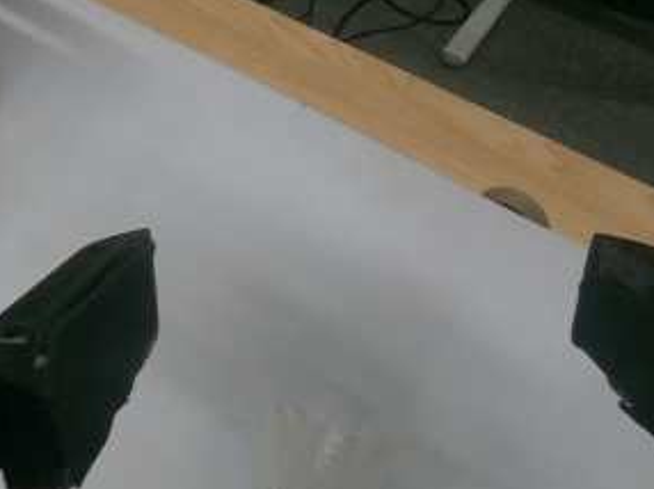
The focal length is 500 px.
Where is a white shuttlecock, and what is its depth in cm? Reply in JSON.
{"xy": [328, 465], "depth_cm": 21.8}
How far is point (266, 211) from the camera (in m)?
0.28
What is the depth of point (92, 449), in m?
0.07
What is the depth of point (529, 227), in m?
0.30
